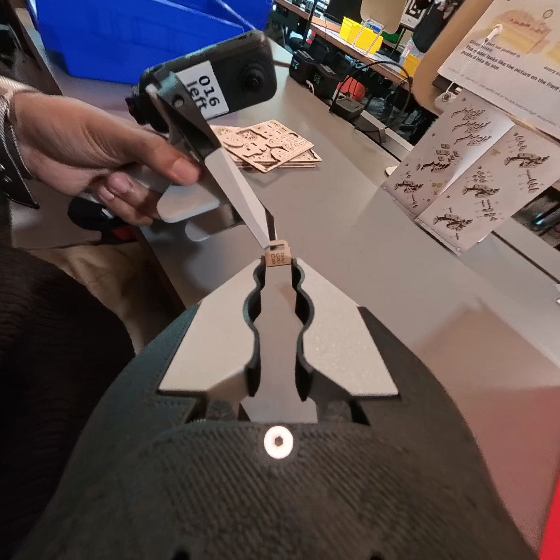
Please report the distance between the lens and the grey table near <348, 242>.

The camera is 0.304m from the grey table near <348, 242>.

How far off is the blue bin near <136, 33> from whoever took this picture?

The depth is 0.316m.

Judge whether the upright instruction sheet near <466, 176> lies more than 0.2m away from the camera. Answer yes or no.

Yes.

